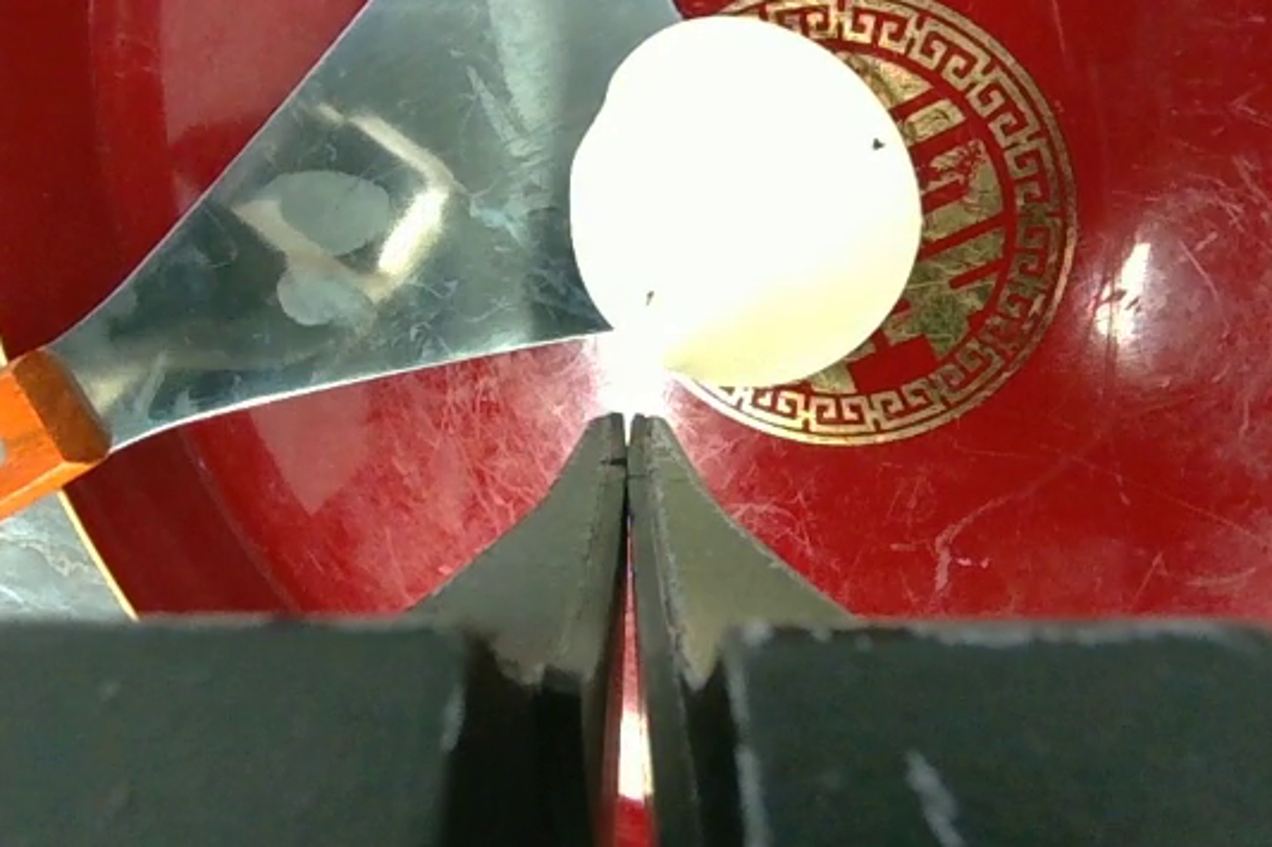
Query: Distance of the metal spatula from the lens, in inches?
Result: 6.7 in
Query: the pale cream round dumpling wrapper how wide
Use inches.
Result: 2.0 in
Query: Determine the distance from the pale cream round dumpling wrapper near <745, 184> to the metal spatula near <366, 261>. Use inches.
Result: 2.6 in
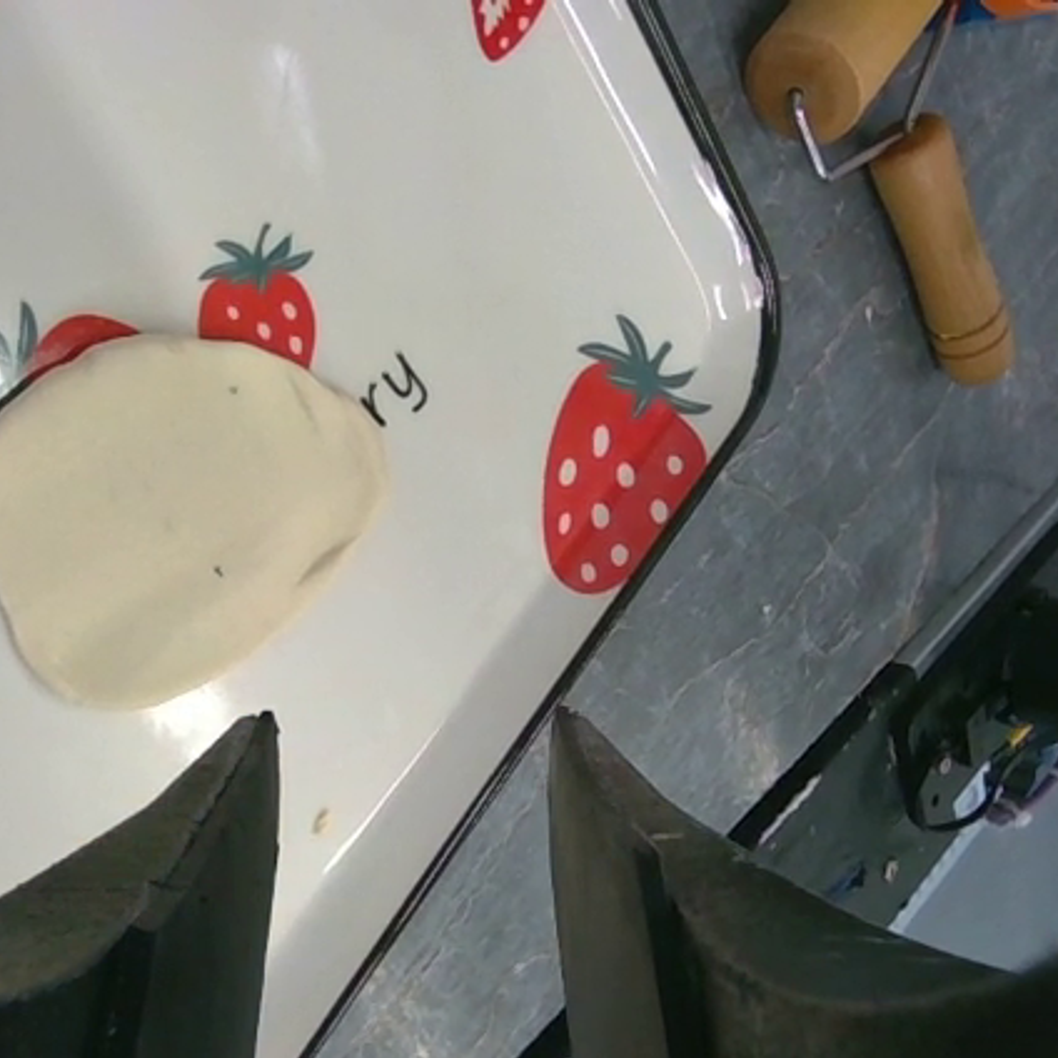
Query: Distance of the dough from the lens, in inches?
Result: 9.9 in
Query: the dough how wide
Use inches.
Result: 3.7 in
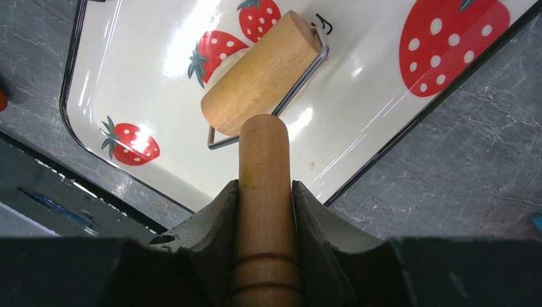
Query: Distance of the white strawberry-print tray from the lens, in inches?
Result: 9.1 in
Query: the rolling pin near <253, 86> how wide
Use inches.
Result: 1.5 in
